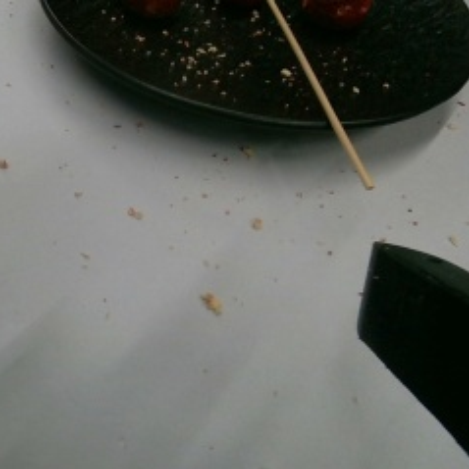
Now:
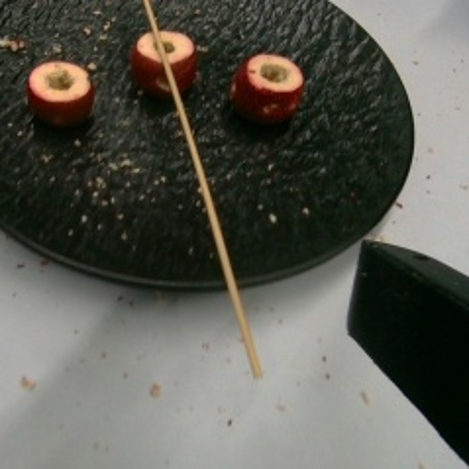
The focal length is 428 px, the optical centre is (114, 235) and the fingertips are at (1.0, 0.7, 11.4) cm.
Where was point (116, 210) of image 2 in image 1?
[211, 78]
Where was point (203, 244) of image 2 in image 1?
[296, 103]
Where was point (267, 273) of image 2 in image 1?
[362, 120]
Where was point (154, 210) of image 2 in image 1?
[244, 82]
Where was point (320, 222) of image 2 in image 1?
[402, 92]
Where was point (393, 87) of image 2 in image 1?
[453, 1]
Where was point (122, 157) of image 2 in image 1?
[208, 45]
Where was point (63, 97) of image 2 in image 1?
out of view
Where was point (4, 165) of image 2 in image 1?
[105, 37]
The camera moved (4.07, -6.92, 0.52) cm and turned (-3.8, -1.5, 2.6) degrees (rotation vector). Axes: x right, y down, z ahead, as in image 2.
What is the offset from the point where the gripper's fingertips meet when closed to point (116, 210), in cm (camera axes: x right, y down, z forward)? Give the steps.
Match in image 1: (211, 78)
Lens distortion: small
Without the rotation = (211, 78) rotated by (3.8, 1.5, -2.6) degrees = (218, 39)
Parallax in y = 39 - 210 = -171 px
Pixels from centre = 39 - 235 = -196 px
Depth = (focal length * move down - pixels from centre * move ahead) / parallax = (428 * (-6.92) - (-196) * 0.52) / (-171) = (-2961.76 - (-101.92)) / (-171) = -2859.84 / (-171) = 16.7 cm
Right of the camera = (x - centre x) * depth / focal length = (116 - 114) * 16.7 / 428 = 0.1 cm
Down from the camera = (y - centre y) * depth / focal length = (210 - 235) * 16.7 / 428 = -1.0 cm
From the fingertips = (right, down, depth) - fingertips = (0.1, -1.0, 16.7) - (1.0, 0.7, 11.4) = (-0.9, -1.7, 5.3) cm
Between the fingers? no
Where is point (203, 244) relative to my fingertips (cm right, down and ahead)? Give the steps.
Match in image 1: (296, 103)
Lens distortion: small
Without the rotation = (296, 103) rotated by (3.8, 1.5, -2.6) degrees = (307, 61)
Parallax in y = 61 - 244 = -183 px
Pixels from centre = 61 - 235 = -174 px
Depth = (focal length * move down - pixels from centre * move ahead) / parallax = (428 * (-6.92) - (-174) * 0.52) / (-183) = (-2961.76 - (-90.48)) / (-183) = -2871.28 / (-183) = 15.7 cm
Right of the camera = (x - centre x) * depth / focal length = (203 - 114) * 15.7 / 428 = 3.3 cm
Down from the camera = (y - centre y) * depth / focal length = (244 - 235) * 15.7 / 428 = 0.3 cm
From the fingertips = (right, down, depth) - fingertips = (3.3, 0.3, 15.7) - (1.0, 0.7, 11.4) = (2.3, -0.4, 4.3) cm
Between the fingers? no
